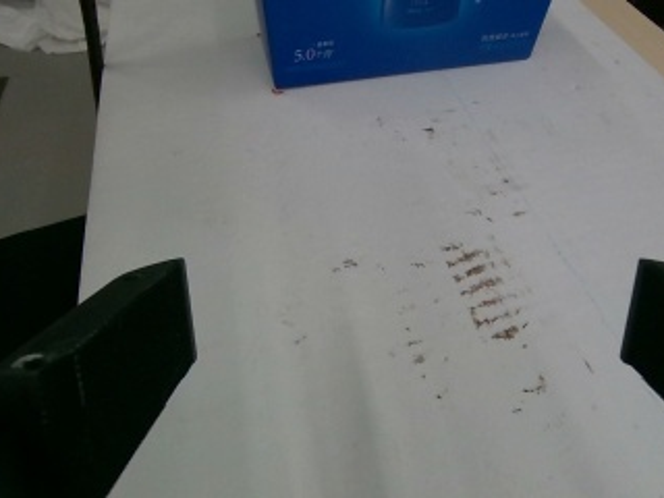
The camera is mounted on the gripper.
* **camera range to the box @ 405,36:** 37.4 centimeters.
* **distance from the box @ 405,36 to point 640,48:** 25.7 centimeters.
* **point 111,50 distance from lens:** 43.5 centimeters.
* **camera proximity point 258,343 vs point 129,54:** Point 258,343.
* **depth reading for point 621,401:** 23.0 centimeters.
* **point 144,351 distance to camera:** 7.9 centimeters.
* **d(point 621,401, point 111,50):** 49.3 centimeters.
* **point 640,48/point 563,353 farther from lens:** Point 640,48.
